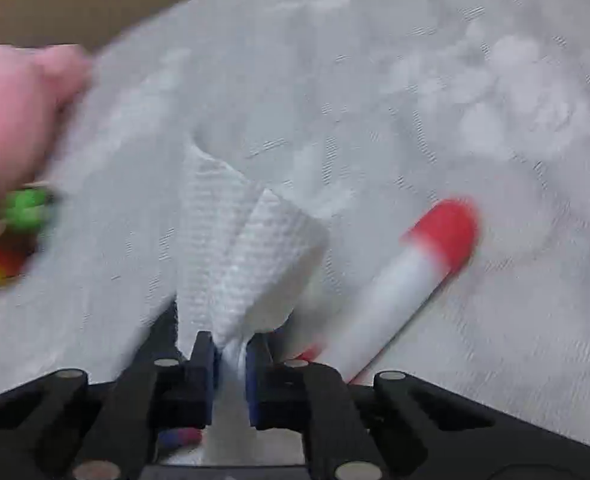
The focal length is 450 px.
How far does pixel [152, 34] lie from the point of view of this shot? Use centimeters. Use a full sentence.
In camera coordinates, pixel [152, 34] has a depth of 56.8 centimeters.
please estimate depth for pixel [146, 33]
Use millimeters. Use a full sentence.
Pixel [146, 33] has a depth from the camera of 583 millimeters.
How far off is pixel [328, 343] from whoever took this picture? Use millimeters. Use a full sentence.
Pixel [328, 343] is at a depth of 214 millimeters.
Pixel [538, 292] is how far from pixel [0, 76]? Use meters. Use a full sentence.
The actual distance between pixel [0, 76] and pixel [538, 292] is close to 0.551 meters.
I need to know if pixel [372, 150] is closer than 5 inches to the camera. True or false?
False
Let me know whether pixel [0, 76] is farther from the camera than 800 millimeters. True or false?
False
